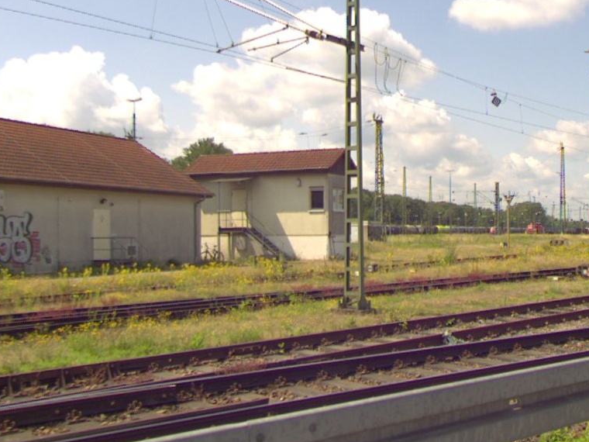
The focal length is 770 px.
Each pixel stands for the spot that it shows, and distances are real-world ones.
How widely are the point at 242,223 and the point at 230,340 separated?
106ft

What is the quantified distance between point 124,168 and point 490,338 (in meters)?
28.9

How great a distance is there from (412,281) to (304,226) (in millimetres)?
18838

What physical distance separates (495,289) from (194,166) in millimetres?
28186

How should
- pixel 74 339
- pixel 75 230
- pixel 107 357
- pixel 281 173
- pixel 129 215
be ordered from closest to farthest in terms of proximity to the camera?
pixel 107 357 → pixel 74 339 → pixel 75 230 → pixel 129 215 → pixel 281 173

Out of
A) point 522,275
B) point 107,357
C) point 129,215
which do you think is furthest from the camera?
point 129,215

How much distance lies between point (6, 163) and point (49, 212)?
2.49 meters

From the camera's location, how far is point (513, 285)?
2245 centimetres

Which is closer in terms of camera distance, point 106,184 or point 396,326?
point 396,326

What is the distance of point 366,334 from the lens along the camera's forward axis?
12694 mm

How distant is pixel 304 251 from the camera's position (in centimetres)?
4310

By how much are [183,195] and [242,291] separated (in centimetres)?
1890

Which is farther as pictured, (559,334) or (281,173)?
(281,173)

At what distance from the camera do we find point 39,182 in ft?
101

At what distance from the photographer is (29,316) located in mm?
14921

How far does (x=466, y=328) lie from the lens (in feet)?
39.7

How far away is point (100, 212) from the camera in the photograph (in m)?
34.4

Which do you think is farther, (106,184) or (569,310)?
(106,184)

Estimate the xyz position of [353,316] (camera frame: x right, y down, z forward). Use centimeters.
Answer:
(119, 182, 1512)

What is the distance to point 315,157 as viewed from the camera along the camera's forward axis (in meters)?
43.5

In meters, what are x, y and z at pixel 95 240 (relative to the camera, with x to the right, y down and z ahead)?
(-8.52, 0.84, 34.03)

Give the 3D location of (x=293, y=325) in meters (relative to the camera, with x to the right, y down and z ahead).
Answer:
(0.01, 1.84, 14.19)

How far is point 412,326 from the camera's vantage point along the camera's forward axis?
13.5 meters
